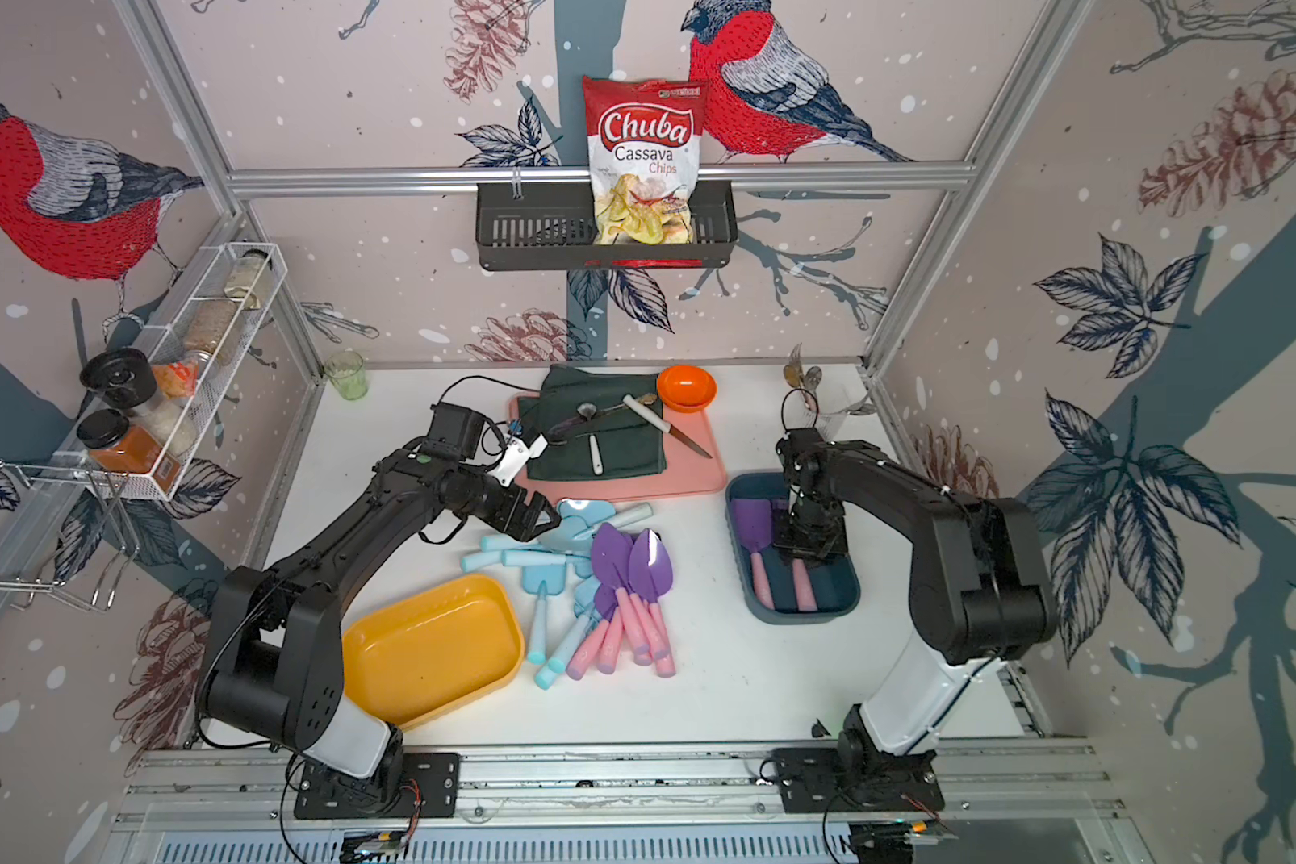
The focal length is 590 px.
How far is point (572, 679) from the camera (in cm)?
79.3
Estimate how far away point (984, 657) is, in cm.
52.3
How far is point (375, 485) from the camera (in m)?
0.600
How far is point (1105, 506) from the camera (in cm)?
74.9
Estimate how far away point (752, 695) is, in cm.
82.9
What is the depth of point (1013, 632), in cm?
49.1
